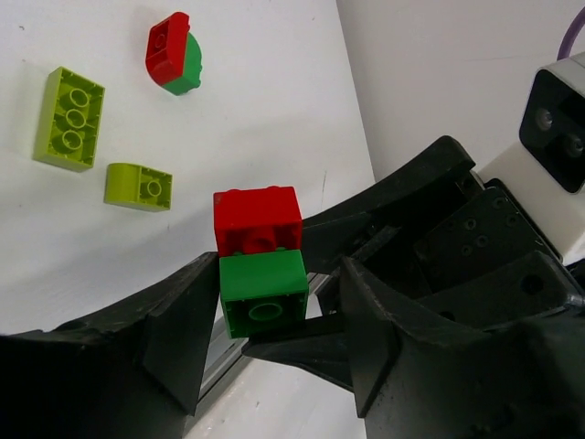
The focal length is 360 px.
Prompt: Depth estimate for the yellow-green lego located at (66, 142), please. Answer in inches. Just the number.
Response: 9.6

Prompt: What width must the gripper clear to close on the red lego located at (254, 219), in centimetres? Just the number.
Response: 3.2

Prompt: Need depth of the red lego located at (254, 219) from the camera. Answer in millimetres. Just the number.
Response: 131

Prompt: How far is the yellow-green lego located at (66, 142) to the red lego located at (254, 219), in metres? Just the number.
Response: 0.188

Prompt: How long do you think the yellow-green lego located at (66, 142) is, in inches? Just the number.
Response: 2.6

